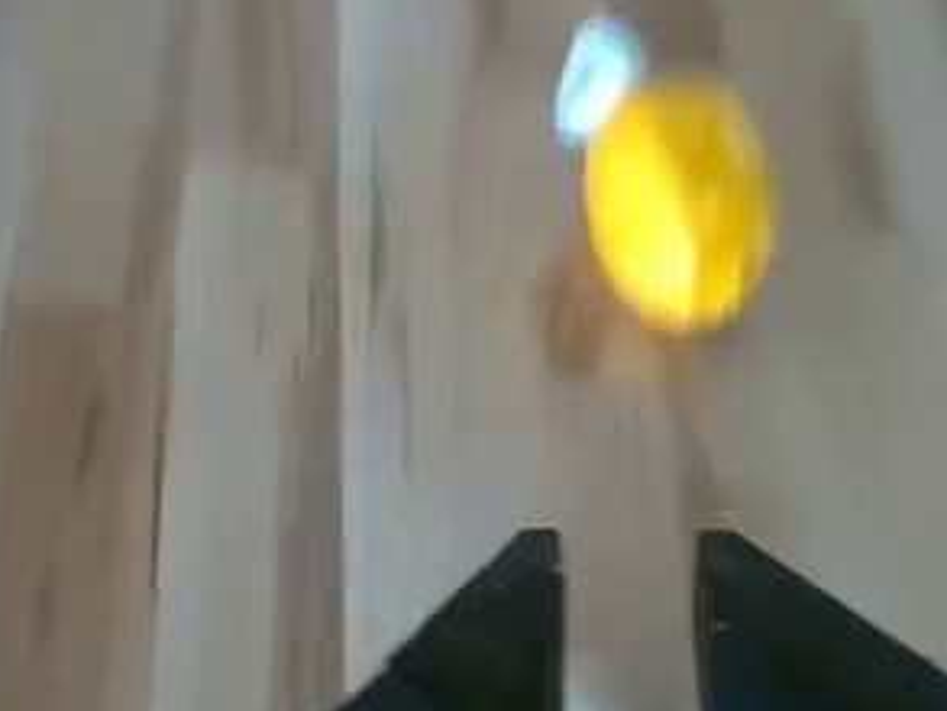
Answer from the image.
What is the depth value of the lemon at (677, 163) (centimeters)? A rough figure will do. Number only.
27
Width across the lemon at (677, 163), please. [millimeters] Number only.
50
